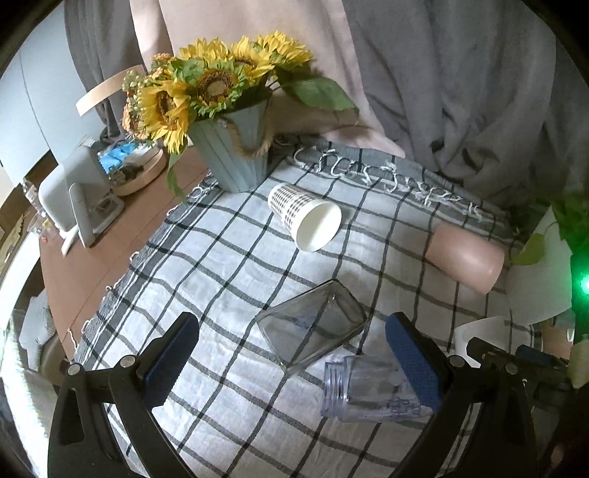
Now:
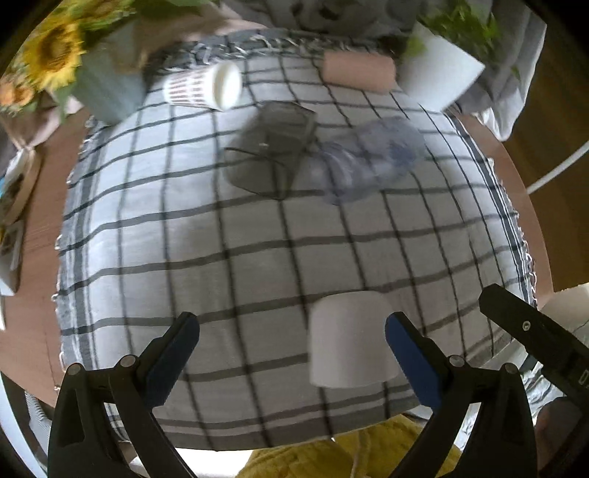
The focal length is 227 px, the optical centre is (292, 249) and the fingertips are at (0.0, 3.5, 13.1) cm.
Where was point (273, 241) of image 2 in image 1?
[258, 398]
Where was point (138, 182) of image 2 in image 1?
[206, 271]
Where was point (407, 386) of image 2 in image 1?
out of view
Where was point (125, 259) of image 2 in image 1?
[163, 320]
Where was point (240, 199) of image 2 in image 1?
[261, 351]
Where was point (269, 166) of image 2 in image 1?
[303, 340]
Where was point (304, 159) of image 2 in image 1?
[340, 348]
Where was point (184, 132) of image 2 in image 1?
[265, 250]
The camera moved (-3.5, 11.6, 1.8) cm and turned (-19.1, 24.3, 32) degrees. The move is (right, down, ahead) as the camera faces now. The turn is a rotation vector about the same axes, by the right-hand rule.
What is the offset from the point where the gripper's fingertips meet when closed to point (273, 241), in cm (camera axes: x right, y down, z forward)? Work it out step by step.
Match in image 1: (258, 398)
Lens distortion: too large to triangulate
Estimated depth ≈ 20.8 cm
Right of the camera = (x - centre x) * depth / focal length = (273 - 292) * 20.8 / 227 = -1.7 cm
Down from the camera = (y - centre y) * depth / focal length = (241 - 249) * 20.8 / 227 = -0.7 cm
From the fingertips = (right, down, depth) - fingertips = (-1.7, -0.7, 20.8) - (0.0, 3.5, 13.1) = (-1.7, -4.2, 7.7) cm
Between the fingers? no
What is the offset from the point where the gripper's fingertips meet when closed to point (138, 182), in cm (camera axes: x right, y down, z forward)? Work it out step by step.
Match in image 1: (206, 271)
Lens distortion: too large to triangulate
Estimated depth ≈ 21.4 cm
Right of the camera ≈ -18.2 cm
Down from the camera ≈ -8.0 cm
From the fingertips = (right, down, depth) - fingertips = (-18.2, -8.0, 21.4) - (0.0, 3.5, 13.1) = (-18.2, -11.5, 8.3) cm
Between the fingers? no
